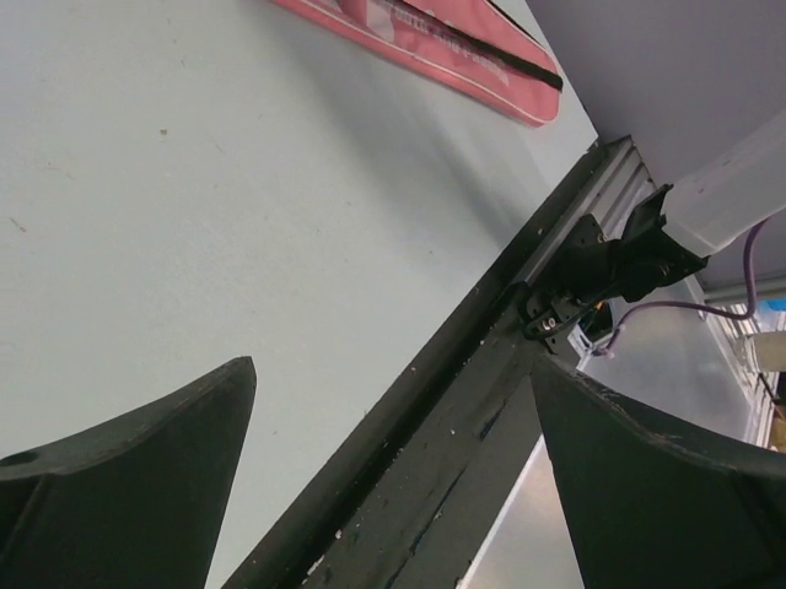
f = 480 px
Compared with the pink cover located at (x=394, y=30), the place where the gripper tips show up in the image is lower.
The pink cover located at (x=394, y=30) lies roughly 41 centimetres from the fingertips.
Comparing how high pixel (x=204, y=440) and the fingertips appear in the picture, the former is lower.
